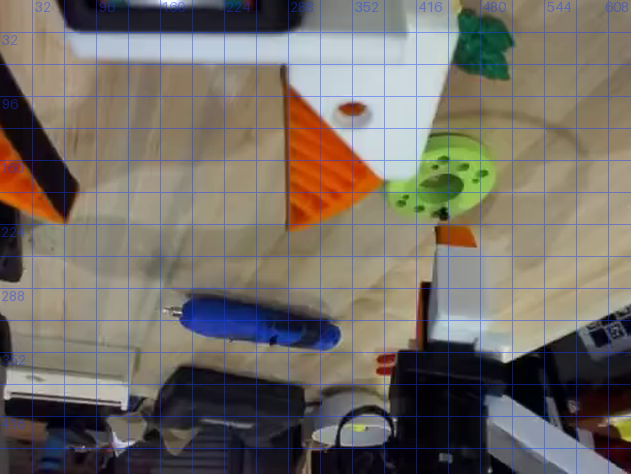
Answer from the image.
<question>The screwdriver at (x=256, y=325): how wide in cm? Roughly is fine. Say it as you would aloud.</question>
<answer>five centimetres</answer>
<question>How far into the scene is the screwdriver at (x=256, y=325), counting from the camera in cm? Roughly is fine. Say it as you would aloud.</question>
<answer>fifty-eight centimetres</answer>
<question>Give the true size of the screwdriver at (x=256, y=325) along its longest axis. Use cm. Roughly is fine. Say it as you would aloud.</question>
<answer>twenty-three centimetres</answer>
